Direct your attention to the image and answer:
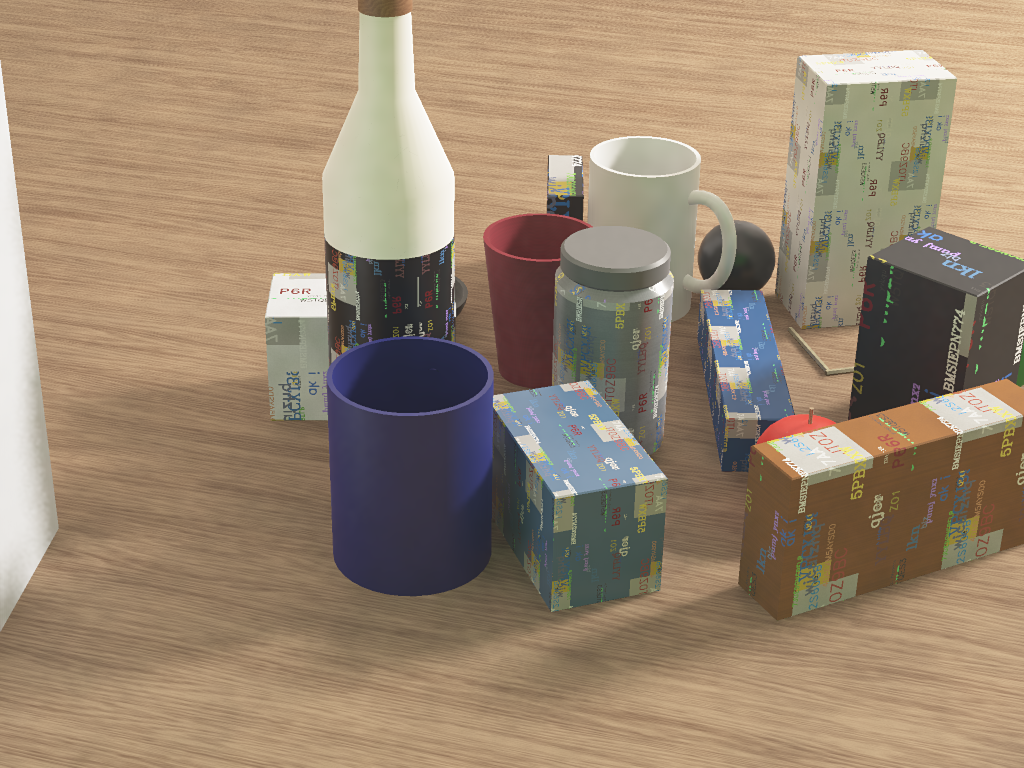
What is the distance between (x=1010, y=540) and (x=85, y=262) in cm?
71.5

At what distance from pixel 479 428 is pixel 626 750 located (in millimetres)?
191

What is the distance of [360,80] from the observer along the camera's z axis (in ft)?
3.305

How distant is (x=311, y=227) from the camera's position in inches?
56.39

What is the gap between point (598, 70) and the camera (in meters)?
1.775

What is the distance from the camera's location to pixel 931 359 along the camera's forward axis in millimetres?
1104

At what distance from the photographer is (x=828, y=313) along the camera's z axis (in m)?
1.286

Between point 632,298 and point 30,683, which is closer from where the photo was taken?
point 30,683

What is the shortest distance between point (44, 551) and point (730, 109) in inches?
34.64

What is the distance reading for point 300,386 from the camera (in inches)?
45.33

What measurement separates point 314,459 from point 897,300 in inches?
14.65

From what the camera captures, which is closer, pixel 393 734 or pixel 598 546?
pixel 393 734

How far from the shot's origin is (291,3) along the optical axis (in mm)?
1952

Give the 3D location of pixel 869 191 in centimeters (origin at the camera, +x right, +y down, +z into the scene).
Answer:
(24.6, -13.3, 124.5)

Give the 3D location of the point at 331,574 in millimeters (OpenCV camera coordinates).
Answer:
(-101, 107, 1014)

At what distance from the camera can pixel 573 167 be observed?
1325mm

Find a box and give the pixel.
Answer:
(936, 321)

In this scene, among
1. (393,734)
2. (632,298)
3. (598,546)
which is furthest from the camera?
(632,298)
